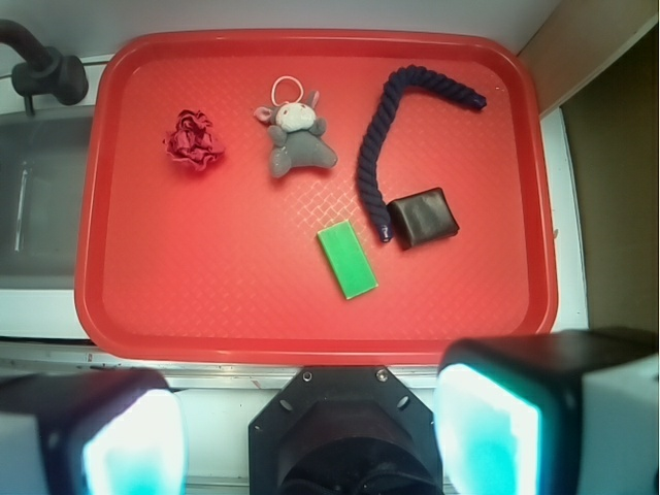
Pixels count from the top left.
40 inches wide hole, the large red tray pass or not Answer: yes
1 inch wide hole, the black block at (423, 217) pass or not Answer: no
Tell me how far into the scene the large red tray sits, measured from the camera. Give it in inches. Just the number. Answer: 11.6
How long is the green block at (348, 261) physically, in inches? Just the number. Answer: 2.4
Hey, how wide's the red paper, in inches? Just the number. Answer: 1.7
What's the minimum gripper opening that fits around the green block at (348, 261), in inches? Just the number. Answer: 1.2
